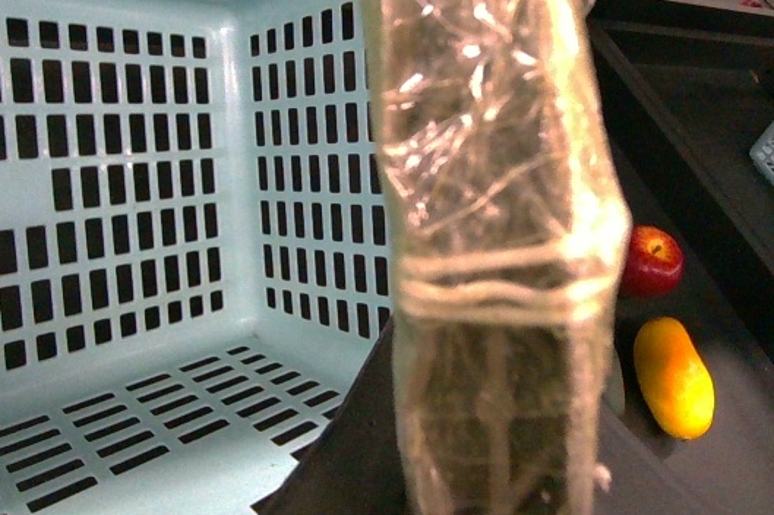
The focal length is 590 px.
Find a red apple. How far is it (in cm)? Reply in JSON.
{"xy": [650, 262], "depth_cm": 65.2}
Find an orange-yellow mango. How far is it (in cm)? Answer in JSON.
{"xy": [673, 375], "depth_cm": 58.4}
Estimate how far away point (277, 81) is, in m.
0.324
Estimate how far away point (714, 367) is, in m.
0.667
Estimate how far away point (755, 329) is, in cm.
72.4
